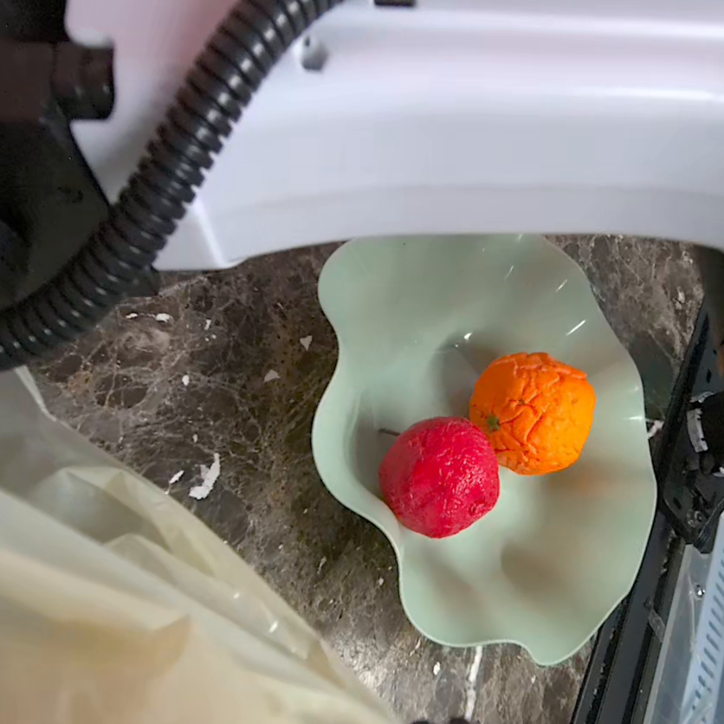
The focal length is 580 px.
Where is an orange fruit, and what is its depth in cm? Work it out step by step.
Pixel: (534, 397)
Edges: (475, 385), (587, 441)
Span in the image = sqrt((587 - 475)^2 + (441 - 385)^2) = 125 px
Physical span: about 6.7 cm
Distance = focal length * physical span / span in the image = 580 * 6.7 / 125 = 31.1 cm
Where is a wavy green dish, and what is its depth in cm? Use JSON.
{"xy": [430, 303], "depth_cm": 33.3}
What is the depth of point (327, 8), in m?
0.087
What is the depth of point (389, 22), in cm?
9.2
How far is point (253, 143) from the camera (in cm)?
9.4
